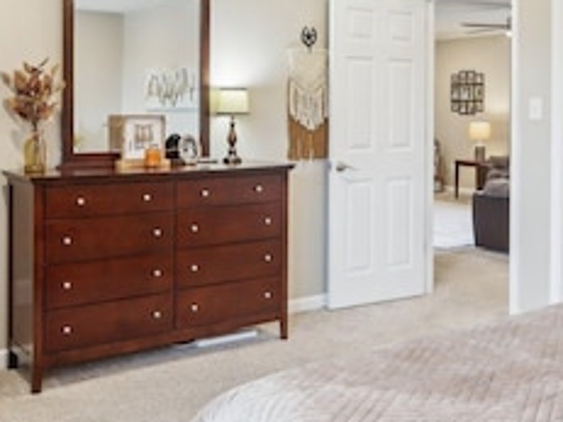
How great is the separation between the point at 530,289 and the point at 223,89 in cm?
216

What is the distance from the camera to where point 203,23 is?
13.8ft

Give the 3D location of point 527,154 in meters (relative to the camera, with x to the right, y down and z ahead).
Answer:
(1.47, -0.34, 4.41)

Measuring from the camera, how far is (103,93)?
3917mm

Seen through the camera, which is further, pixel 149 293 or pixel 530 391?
pixel 149 293

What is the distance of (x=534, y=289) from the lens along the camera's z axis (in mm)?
4459

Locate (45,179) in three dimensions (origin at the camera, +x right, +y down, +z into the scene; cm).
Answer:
(-103, -15, 334)

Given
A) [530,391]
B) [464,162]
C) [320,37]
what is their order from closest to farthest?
[530,391], [320,37], [464,162]

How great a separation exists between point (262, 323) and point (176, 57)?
153 centimetres

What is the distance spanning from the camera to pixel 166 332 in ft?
12.6

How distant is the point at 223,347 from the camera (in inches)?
160

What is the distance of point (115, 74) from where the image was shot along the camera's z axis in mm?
3946

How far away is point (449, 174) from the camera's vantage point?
10937mm

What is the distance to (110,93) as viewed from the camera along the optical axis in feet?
12.9

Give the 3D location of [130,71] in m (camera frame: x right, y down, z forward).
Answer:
(-0.81, -0.75, 4.01)

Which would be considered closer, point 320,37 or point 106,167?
point 106,167

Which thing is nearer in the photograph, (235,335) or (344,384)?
(344,384)

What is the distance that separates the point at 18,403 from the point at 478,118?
8526 mm

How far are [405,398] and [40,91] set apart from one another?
109 inches

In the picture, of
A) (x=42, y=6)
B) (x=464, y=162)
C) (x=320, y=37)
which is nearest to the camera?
(x=42, y=6)

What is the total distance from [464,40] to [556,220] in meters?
6.98

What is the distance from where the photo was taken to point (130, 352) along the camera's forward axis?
3813mm

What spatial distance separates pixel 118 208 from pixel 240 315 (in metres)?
0.92
